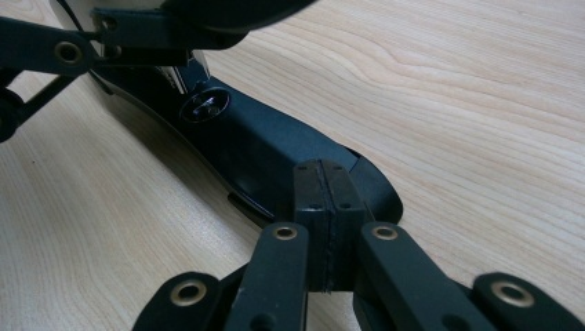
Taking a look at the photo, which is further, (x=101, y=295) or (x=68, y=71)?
(x=101, y=295)

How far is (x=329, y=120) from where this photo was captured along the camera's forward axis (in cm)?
16.3

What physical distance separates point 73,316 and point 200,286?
9.5cm

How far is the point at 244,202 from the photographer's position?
0.12 meters

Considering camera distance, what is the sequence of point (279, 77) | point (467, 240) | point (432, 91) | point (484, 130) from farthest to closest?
1. point (279, 77)
2. point (432, 91)
3. point (484, 130)
4. point (467, 240)

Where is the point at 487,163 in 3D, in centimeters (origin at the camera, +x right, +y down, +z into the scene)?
(8.9, -0.1, 13.5)

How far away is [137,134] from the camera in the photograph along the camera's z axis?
0.17 metres

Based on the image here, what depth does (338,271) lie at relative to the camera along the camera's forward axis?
0.07 metres

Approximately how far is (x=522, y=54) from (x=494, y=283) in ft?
0.61

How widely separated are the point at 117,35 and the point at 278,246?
0.218 ft

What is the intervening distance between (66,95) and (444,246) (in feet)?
0.81

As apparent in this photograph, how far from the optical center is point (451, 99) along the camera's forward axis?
16.3 centimetres

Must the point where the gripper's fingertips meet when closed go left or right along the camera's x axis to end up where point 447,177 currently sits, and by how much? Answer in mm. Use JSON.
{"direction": "right", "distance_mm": 61}

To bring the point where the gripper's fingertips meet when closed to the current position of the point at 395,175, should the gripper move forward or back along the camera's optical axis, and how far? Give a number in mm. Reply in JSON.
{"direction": "forward", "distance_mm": 24}

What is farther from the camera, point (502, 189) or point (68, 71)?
point (502, 189)

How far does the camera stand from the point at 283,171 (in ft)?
0.37

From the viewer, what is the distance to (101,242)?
132mm

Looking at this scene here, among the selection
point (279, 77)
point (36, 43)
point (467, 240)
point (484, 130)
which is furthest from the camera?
point (279, 77)

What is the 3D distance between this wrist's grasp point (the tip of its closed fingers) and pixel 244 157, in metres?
0.04

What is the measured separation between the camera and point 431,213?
124 mm

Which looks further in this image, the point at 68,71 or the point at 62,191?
the point at 62,191

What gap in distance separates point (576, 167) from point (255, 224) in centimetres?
14.1

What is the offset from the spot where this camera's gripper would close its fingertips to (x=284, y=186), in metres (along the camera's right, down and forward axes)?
(-0.011, 0.001, -0.005)

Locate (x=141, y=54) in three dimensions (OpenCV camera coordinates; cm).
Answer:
(-4.6, -3.4, 9.2)

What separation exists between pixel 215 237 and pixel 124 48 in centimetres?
7.8

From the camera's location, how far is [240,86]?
7.52 inches

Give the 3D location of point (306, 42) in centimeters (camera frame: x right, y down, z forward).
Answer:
(1.1, -8.8, 21.4)
